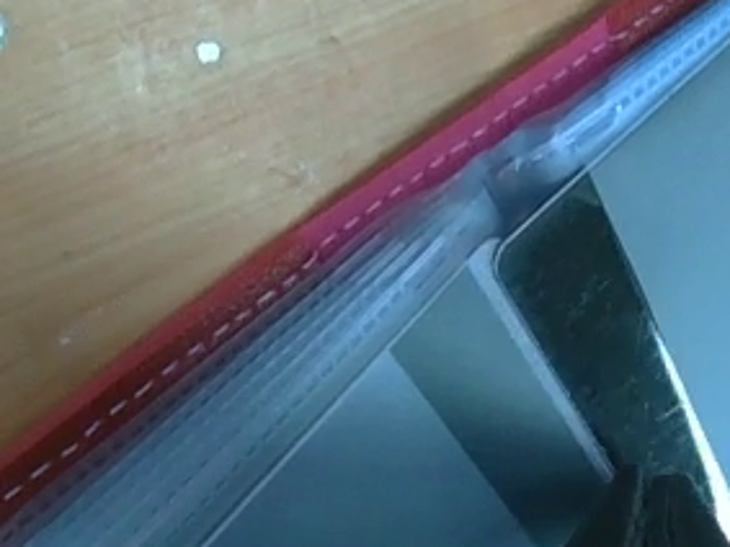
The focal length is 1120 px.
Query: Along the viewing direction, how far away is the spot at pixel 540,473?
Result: That's 13.7 cm.
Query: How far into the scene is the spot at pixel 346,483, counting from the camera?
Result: Close to 12.5 cm.
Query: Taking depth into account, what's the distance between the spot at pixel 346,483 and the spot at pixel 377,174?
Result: About 3.4 cm.
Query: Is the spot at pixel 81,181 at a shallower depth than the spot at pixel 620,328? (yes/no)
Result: Yes.
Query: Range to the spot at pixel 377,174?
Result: It's about 12.6 cm away.
